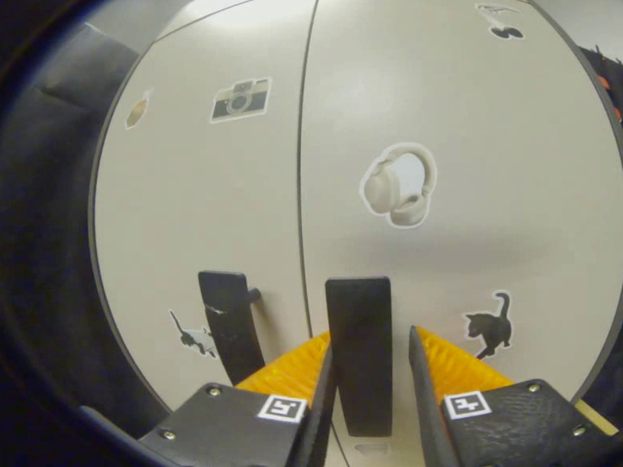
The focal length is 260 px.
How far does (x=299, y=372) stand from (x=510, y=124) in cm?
20.1

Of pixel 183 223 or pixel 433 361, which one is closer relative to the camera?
pixel 433 361

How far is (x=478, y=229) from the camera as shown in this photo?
0.125 m

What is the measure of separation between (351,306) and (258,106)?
6.22 inches

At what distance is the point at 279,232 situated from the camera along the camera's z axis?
159 mm

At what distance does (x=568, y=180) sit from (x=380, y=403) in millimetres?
207

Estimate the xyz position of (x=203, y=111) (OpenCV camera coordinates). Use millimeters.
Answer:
(-95, -108, 174)

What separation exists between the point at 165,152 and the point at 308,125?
5.19 inches

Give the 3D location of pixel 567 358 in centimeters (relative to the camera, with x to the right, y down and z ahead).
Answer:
(20.1, 12.8, 10.5)

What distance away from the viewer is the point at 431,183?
0.433 ft

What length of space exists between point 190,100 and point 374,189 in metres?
0.184

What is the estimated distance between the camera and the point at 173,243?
18.5cm

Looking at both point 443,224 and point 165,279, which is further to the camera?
point 165,279

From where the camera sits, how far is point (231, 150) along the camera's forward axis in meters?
0.166

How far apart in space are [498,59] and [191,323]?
13.46 inches

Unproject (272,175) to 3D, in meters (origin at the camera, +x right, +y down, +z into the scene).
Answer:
(-0.026, -0.041, 0.158)

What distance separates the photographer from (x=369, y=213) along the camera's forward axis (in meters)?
0.142

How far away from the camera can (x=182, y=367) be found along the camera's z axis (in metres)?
0.201

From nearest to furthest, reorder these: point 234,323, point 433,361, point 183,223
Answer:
point 433,361
point 234,323
point 183,223

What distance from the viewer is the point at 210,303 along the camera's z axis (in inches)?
5.28

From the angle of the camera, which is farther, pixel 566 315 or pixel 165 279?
pixel 165 279

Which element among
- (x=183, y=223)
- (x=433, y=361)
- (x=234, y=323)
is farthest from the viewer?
(x=183, y=223)

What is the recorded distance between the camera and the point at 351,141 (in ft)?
0.469
